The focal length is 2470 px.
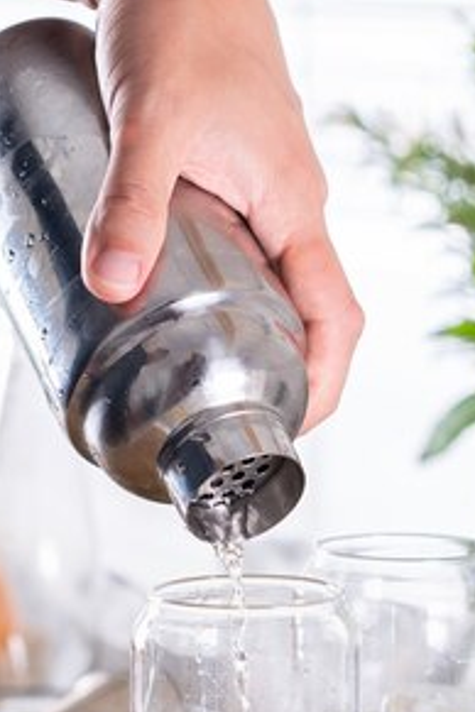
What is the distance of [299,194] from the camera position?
1.17m

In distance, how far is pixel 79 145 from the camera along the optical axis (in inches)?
44.7

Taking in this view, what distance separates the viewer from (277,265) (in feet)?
3.82

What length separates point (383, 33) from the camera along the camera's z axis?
2.72 meters

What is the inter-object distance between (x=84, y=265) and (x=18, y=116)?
0.46 ft

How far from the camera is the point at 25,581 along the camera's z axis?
153cm

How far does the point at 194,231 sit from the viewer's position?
1094mm

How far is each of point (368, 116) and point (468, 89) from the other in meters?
0.17

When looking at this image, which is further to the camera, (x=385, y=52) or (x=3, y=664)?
(x=385, y=52)

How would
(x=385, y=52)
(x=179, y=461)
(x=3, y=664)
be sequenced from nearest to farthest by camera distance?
(x=179, y=461) → (x=3, y=664) → (x=385, y=52)

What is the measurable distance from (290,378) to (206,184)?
0.42ft

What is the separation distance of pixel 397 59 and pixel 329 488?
0.50m

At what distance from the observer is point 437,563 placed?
1.19 meters

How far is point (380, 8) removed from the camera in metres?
2.69

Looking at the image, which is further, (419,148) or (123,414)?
(419,148)

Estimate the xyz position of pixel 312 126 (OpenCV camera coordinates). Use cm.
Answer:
(9, -26, 287)

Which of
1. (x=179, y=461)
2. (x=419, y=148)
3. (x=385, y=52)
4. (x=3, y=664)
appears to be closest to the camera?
(x=179, y=461)

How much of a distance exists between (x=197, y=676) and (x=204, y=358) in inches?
5.7

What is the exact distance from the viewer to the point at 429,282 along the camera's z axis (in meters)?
2.66

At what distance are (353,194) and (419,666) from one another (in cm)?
165

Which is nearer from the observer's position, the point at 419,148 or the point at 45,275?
the point at 45,275

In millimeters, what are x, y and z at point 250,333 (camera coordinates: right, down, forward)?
(6, -9, 1050)

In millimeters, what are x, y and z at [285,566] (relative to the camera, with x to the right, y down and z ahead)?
(37, 164, 1922)
